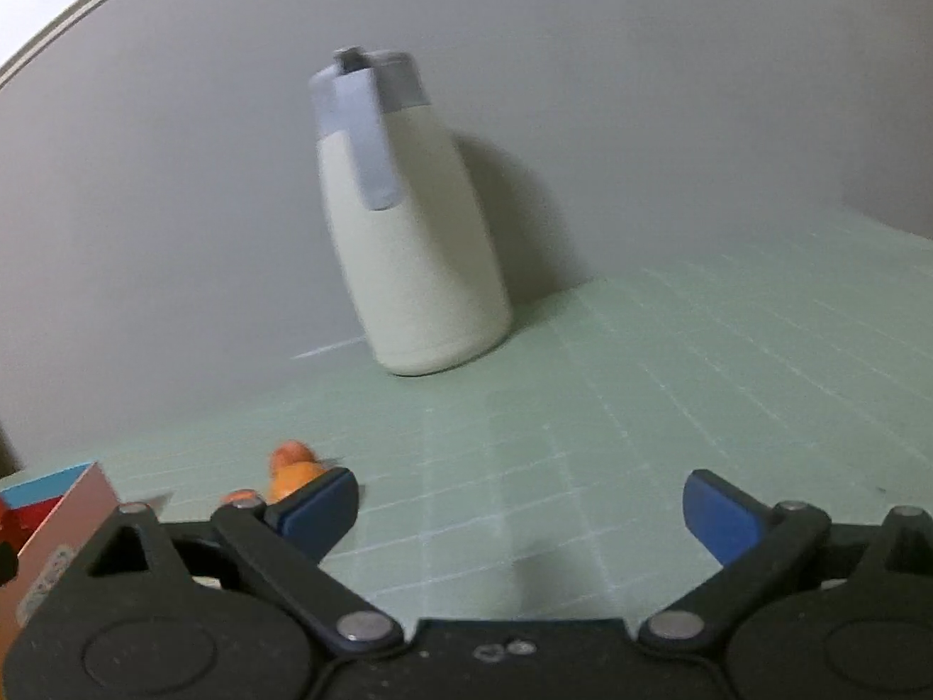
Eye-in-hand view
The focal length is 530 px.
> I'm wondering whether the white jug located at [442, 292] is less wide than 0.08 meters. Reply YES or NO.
NO
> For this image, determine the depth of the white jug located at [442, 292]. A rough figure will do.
0.40 meters
